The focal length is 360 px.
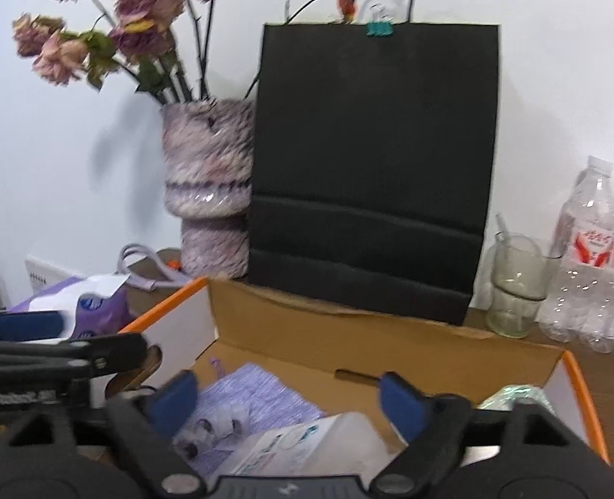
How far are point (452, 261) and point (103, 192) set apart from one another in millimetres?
696

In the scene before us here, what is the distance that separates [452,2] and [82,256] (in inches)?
36.85

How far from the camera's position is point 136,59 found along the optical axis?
39.6 centimetres

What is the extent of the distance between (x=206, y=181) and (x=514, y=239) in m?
0.386

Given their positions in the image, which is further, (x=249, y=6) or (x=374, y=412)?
(x=249, y=6)

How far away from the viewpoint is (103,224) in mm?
729

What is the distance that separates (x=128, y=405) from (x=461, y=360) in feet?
0.853

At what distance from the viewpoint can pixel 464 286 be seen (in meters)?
0.340

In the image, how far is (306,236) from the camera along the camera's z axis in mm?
400

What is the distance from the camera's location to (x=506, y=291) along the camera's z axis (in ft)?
1.220

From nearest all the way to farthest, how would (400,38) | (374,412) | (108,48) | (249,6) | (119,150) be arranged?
(374,412) < (400,38) < (108,48) < (249,6) < (119,150)

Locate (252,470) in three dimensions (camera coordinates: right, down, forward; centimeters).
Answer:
(-2.6, 10.9, 15.6)

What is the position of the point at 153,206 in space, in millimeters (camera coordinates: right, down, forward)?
(-286, -87, 642)

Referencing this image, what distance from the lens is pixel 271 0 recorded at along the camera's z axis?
430 mm

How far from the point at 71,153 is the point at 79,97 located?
137mm

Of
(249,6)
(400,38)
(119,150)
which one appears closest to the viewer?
(400,38)

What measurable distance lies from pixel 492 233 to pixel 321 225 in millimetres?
221

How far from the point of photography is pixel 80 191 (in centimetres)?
73.0

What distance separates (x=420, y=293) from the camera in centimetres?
36.3

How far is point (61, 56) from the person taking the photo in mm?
312

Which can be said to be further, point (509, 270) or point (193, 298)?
point (509, 270)

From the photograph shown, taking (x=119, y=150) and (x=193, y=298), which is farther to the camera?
(x=119, y=150)

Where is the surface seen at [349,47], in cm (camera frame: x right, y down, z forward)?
(4.5, -20.9, 33.2)
